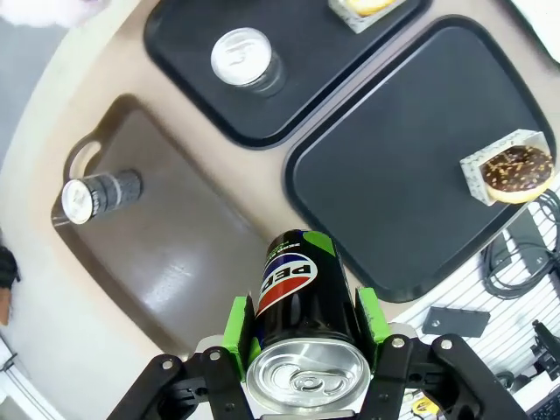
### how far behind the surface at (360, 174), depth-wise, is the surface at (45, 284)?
1.268 meters

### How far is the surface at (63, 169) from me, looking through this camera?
0.412 meters

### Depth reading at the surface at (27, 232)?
1.559 meters

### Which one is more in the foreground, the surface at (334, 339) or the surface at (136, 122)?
the surface at (334, 339)

